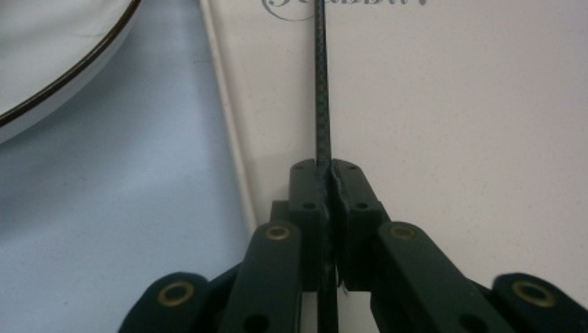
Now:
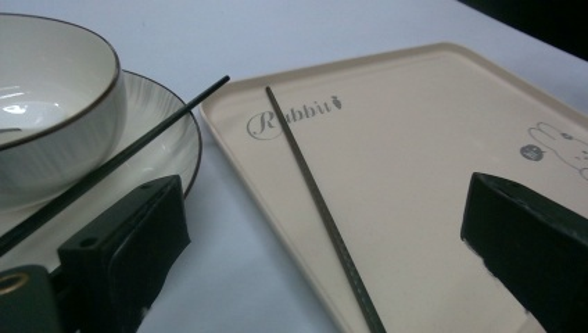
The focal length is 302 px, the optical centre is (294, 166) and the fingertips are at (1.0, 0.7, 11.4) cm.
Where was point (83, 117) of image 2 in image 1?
out of view
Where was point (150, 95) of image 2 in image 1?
out of view
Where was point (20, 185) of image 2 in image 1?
out of view
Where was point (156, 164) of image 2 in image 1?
[73, 8]
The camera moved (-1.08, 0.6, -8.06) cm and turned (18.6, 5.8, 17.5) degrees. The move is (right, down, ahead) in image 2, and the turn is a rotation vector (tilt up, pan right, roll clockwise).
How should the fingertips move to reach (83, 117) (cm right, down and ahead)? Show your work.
Match in image 1: out of view, so can't triangulate
Estimated depth: about 12.4 cm
Right of the camera = (x - centre x) * depth / focal length = (83 - 294) * 12.4 / 302 = -8.7 cm
Down from the camera = (y - centre y) * depth / focal length = (117 - 166) * 12.4 / 302 = -2.0 cm
Offset = (right, down, depth) - fingertips = (-8.7, -2.0, 12.4) - (1.0, 0.7, 11.4) = (-9.7, -2.7, 1.0) cm
Between the fingers? no
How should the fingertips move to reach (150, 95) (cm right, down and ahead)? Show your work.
Match in image 1: out of view, so can't triangulate
Estimated depth: about 21.2 cm
Right of the camera = (x - centre x) * depth / focal length = (150 - 294) * 21.2 / 302 = -10.1 cm
Down from the camera = (y - centre y) * depth / focal length = (95 - 166) * 21.2 / 302 = -5.0 cm
Offset = (right, down, depth) - fingertips = (-10.1, -5.0, 21.2) - (1.0, 0.7, 11.4) = (-11.1, -5.7, 9.8) cm
Between the fingers? no
